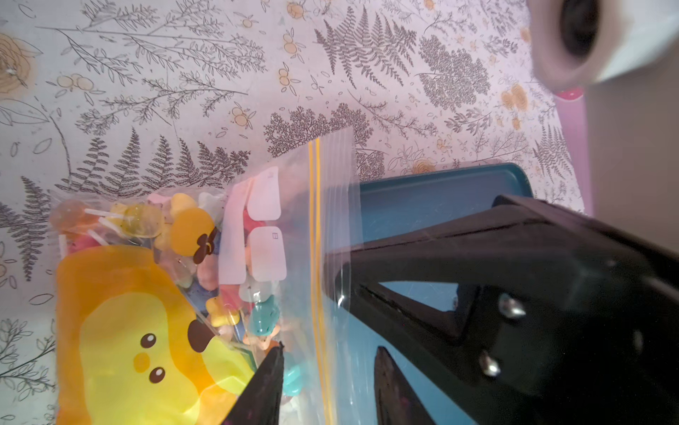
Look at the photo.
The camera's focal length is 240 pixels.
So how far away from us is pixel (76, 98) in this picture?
16.6 cm.

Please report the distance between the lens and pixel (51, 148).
15.6 cm.

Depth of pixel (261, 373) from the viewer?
7.8 cm.

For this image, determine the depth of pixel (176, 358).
13.0 cm.

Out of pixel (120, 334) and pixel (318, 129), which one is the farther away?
Pixel (318, 129).

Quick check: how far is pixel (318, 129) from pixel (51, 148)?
19.3 cm.

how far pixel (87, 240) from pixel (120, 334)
5.5 cm.

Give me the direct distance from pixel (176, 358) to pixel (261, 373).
8.5 cm.

